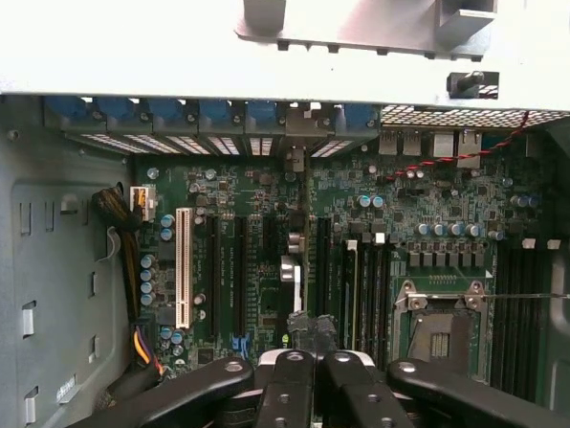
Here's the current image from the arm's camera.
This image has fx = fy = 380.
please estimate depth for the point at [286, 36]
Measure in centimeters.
29.3 centimetres.

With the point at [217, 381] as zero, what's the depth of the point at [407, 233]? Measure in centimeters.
19.5 centimetres.

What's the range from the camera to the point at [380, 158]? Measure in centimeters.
28.2 centimetres.

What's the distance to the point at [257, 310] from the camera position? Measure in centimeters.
28.5 centimetres.

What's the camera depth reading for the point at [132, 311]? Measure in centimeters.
27.5 centimetres.

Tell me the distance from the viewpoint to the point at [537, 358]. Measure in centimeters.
29.9 centimetres.

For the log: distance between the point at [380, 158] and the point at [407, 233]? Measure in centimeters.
6.1 centimetres.

